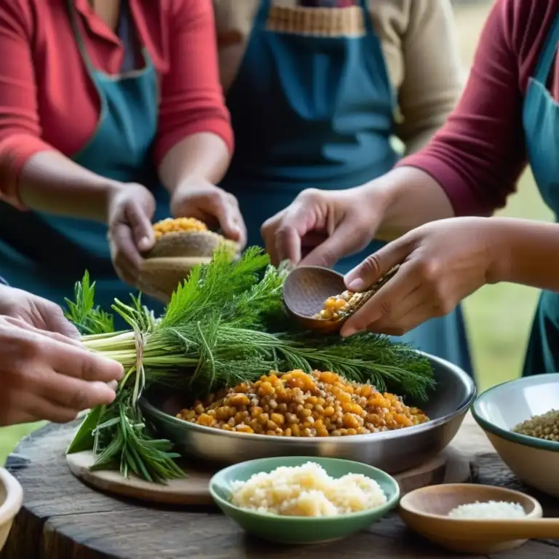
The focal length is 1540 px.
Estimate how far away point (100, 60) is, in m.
2.159
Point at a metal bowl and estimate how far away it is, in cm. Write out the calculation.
Location: (336, 447)
Opposite edges: (163, 435), (461, 421)
Span in the image = √((461 - 163)² + (435 - 421)²) = 298 px
Actual span ≈ 28.0 cm
Depth = focal length · actual span / span in the image = 1540 · 28.0 / 298 = 144.7 cm
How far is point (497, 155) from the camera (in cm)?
189.9
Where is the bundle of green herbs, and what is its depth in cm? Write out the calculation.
Location: (215, 354)
Opposite edges: (84, 420), (411, 348)
Span in the image = √((411 - 84)² + (420 - 348)²) = 335 px
Actual span ≈ 34.4 cm
Depth = focal length · actual span / span in the image = 1540 · 34.4 / 335 = 158.1 cm
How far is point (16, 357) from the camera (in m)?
1.320
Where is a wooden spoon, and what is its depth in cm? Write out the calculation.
Location: (316, 292)
Opposite edges: (284, 299), (394, 274)
Span in the image = √((394 - 284)² + (299 - 274)²) = 113 px
Actual span ≈ 12.3 cm
Depth = focal length · actual span / span in the image = 1540 · 12.3 / 113 = 167.6 cm
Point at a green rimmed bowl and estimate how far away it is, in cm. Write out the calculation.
Location: (301, 523)
Opposite edges: (212, 496), (397, 504)
Span in the image = √((397 - 212)² + (504 - 496)²) = 185 px
Actual span ≈ 15.8 cm
Depth = focal length · actual span / span in the image = 1540 · 15.8 / 185 = 131.5 cm
